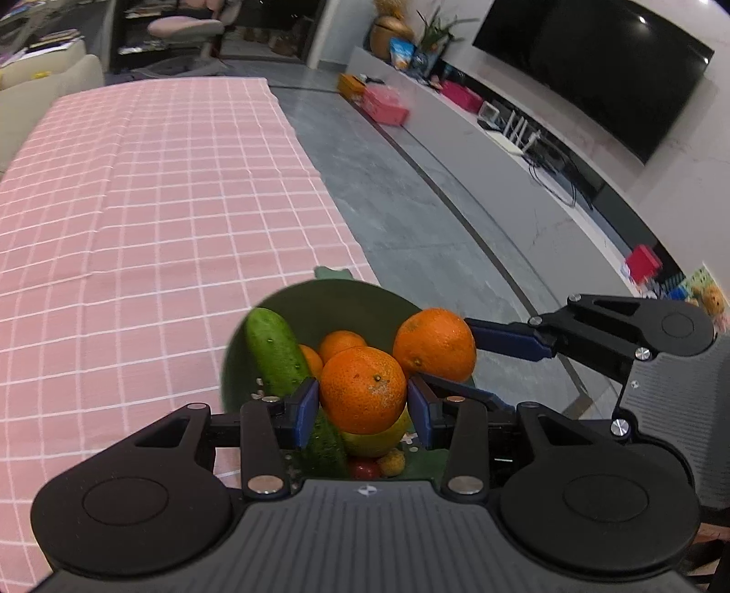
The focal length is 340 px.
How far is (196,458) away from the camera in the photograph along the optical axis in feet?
0.223

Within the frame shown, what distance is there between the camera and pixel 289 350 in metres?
0.217

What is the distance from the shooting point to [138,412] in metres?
0.224

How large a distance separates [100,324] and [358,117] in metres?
1.877

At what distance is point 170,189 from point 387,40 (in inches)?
86.54

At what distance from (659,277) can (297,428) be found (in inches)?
65.19

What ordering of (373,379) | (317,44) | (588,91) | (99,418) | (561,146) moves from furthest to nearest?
1. (317,44)
2. (561,146)
3. (588,91)
4. (99,418)
5. (373,379)

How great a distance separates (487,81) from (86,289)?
2017mm

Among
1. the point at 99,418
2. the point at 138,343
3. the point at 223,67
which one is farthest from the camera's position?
the point at 223,67

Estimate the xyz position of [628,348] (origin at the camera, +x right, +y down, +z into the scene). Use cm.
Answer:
(10.9, 1.8, 11.0)

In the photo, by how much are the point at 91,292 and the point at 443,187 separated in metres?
1.496

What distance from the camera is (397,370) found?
14.5 centimetres

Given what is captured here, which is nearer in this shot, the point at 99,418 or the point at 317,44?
the point at 99,418

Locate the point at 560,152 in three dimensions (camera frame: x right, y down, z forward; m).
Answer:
(0.891, -0.705, 1.273)

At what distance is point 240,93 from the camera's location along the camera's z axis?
649mm

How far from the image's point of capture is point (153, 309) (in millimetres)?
284

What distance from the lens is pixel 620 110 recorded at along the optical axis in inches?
35.34

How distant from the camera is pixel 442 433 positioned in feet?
0.325

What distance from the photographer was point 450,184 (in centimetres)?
155.0

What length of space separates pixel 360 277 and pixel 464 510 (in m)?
0.353

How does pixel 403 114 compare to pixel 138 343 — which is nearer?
pixel 138 343

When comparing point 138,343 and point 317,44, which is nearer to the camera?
point 138,343

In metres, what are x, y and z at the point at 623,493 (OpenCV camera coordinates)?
(0.049, 0.036, 0.043)
